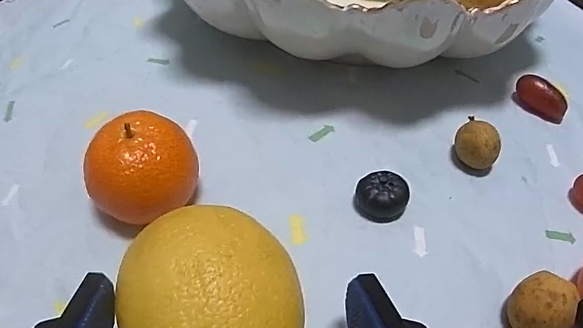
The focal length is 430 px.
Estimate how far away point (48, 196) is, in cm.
18.8
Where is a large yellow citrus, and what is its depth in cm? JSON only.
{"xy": [209, 305], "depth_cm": 9.6}
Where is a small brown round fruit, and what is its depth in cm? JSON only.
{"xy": [476, 139], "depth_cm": 16.2}
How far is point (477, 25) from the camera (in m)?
0.167
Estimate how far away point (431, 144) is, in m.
0.187
